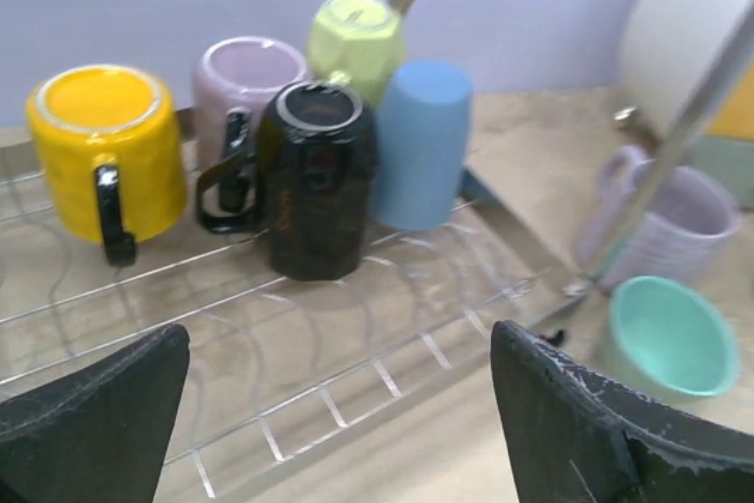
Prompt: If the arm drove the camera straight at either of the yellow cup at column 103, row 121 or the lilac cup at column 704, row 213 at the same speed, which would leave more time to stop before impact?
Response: the lilac cup

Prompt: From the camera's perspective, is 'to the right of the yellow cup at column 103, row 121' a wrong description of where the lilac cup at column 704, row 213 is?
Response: no

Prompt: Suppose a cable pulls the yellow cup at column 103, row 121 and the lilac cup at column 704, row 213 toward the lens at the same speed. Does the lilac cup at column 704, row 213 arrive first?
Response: no

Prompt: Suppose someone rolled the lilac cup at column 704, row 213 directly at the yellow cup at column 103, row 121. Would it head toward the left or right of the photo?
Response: left

